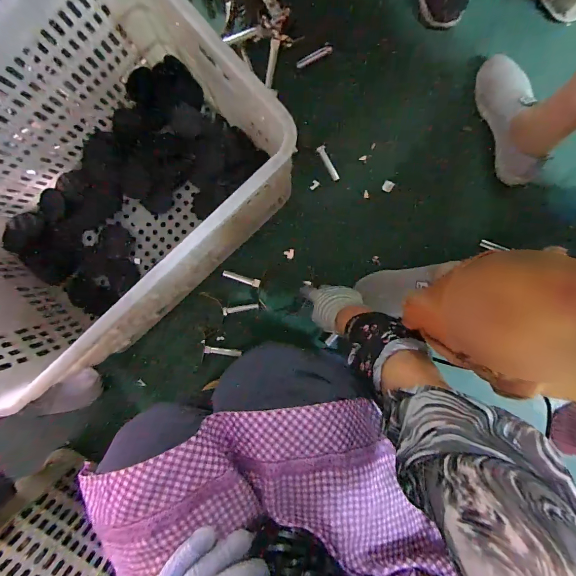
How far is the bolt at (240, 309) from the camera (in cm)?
70.5
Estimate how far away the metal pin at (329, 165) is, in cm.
66.2
